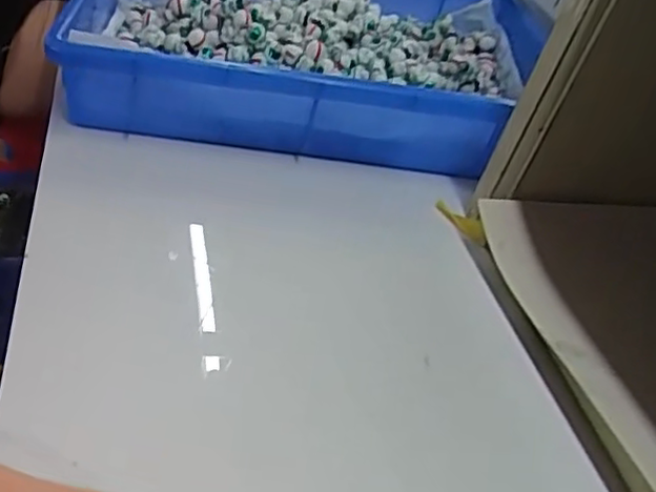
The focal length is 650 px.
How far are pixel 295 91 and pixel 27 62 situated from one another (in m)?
0.668

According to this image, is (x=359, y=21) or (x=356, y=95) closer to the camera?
(x=356, y=95)

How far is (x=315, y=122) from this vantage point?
47.5 centimetres

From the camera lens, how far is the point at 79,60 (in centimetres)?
42.6

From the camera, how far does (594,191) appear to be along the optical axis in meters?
0.450

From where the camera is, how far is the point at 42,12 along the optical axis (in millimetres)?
983

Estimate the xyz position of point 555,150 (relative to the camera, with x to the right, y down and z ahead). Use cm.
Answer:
(12.5, -5.0, 43.9)

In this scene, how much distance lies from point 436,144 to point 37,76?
0.703 m

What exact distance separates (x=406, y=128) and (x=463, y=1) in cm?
21.6

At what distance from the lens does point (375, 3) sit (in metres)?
0.598

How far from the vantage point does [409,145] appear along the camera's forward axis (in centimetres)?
49.1

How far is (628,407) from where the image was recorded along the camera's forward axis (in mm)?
332

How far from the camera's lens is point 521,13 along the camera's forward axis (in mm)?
656

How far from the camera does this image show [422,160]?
501 millimetres

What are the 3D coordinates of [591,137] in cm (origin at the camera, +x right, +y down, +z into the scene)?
(14.1, -5.6, 43.3)

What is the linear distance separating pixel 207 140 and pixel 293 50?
0.093 meters

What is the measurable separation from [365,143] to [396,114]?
0.105ft

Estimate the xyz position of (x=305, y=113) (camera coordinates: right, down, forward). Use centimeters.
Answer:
(-2.1, -8.6, 46.7)

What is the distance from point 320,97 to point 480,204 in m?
0.123
